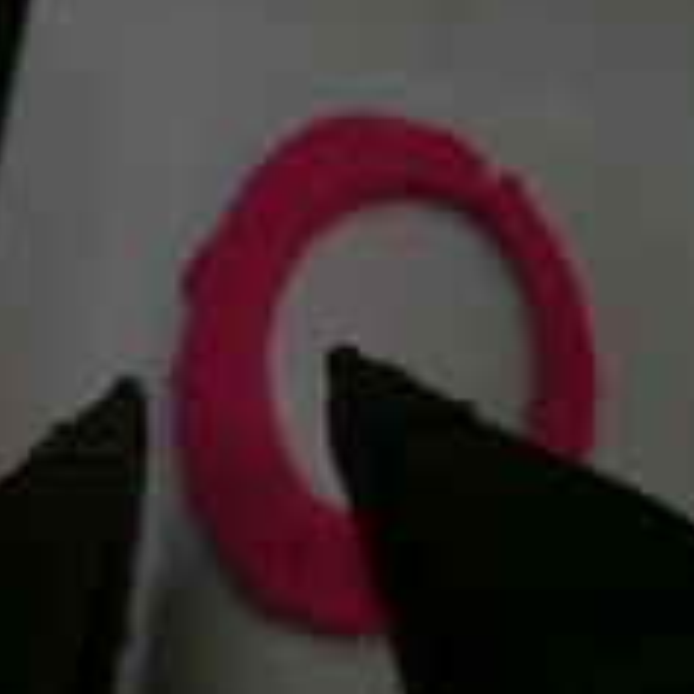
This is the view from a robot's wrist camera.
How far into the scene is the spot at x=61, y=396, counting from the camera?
7.0 in, roughly.

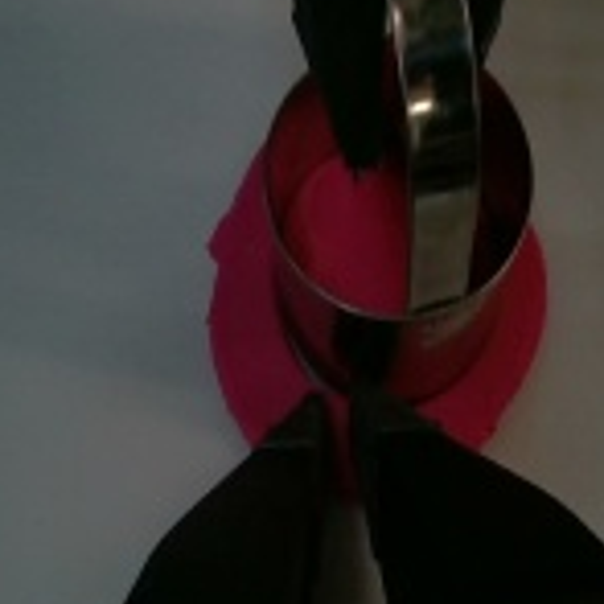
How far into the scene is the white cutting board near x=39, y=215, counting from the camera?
6.6 in, roughly.

